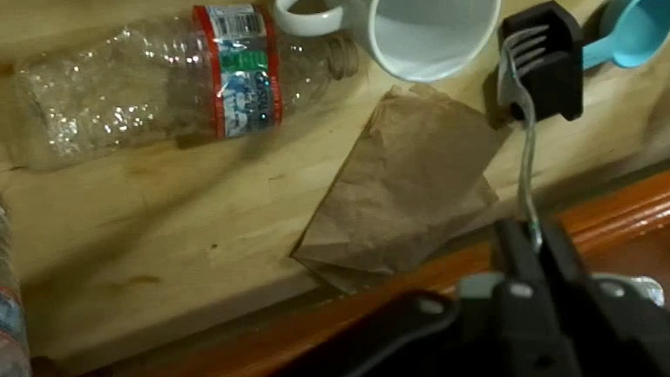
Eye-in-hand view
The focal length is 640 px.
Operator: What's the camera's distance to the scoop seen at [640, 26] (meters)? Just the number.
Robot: 0.529
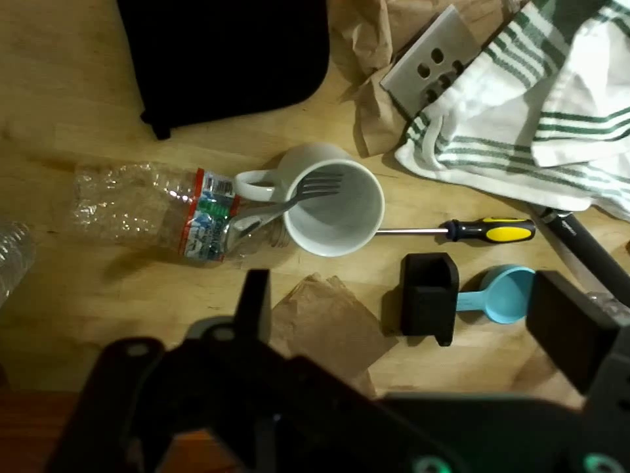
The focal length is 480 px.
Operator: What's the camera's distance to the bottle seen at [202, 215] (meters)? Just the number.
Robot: 0.409
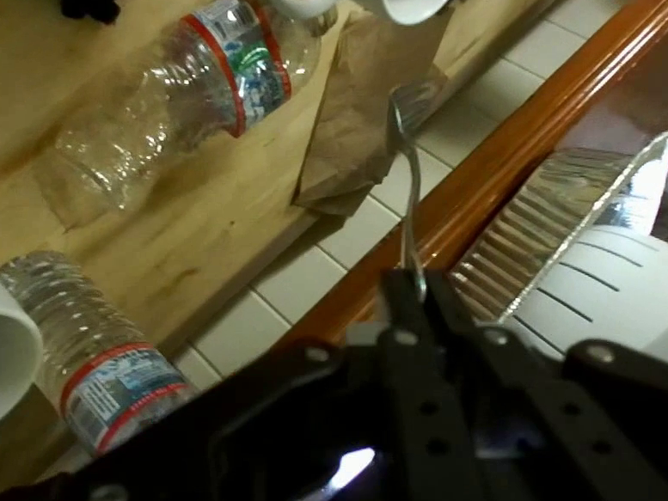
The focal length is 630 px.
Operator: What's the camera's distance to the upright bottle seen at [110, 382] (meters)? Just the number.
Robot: 0.308
